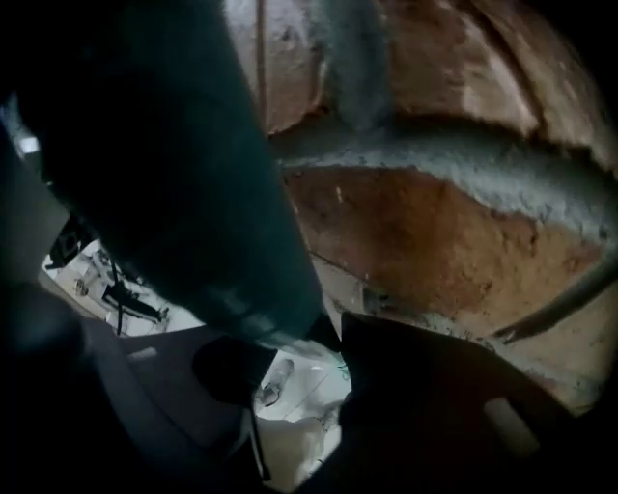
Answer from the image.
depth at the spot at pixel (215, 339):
5 cm
